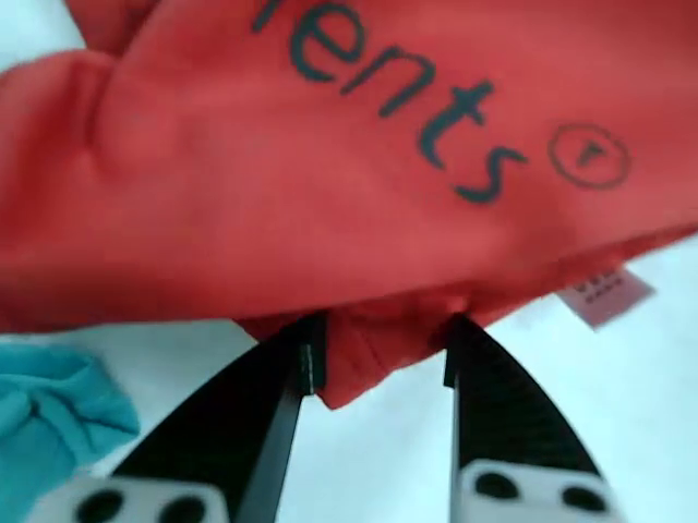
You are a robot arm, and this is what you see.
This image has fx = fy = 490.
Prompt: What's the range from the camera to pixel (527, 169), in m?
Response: About 0.121 m.

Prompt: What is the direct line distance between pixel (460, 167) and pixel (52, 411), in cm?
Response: About 11.3 cm.

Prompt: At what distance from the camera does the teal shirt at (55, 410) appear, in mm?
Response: About 117 mm.

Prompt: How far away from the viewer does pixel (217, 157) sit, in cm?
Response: About 11.1 cm.

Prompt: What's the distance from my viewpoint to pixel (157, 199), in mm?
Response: About 110 mm.

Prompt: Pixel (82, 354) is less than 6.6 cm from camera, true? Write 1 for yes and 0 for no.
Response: 0

